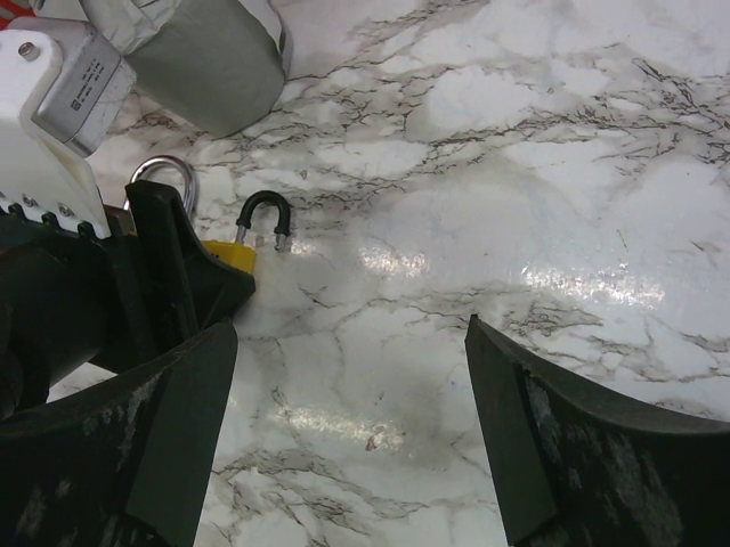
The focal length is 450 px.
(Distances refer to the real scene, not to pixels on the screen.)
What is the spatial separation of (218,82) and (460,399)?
0.239m

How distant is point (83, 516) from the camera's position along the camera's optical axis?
7.1 cm

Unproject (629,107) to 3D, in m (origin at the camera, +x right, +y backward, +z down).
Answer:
(0.152, -0.258, -0.098)

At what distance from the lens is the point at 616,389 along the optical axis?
9.65 inches

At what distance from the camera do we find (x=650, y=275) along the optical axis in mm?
246

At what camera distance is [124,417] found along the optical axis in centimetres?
8.2

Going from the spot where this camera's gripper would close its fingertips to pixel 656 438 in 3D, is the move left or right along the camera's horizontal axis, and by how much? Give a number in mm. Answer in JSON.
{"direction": "right", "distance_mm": 40}

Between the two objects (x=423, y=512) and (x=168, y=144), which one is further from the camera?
(x=168, y=144)

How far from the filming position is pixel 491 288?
268 millimetres

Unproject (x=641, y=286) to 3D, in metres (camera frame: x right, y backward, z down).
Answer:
(0.152, -0.247, 0.006)

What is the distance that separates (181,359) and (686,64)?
0.303 m

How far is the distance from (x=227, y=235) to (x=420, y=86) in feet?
0.550

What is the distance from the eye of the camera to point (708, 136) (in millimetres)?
245

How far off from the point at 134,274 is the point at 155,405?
0.362ft

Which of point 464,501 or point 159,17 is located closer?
point 159,17

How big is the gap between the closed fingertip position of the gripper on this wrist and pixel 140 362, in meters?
0.113

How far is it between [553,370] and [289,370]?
22.3 centimetres

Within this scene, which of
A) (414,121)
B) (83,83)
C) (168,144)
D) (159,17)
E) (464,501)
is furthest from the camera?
(168,144)

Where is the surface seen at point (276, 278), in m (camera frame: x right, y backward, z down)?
(-0.062, -0.306, 0.002)

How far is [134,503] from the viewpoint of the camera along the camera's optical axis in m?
0.085

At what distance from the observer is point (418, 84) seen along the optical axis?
29.3 centimetres

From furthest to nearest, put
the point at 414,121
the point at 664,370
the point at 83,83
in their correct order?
the point at 414,121, the point at 664,370, the point at 83,83

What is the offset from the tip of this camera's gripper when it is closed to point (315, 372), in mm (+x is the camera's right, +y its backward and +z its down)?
(-28, -143, 43)

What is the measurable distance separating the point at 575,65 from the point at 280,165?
19.9 centimetres

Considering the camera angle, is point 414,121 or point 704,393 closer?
point 704,393

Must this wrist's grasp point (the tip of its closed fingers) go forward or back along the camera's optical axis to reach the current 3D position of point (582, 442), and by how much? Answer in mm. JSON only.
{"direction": "back", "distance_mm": 79}

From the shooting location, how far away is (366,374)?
0.283 meters
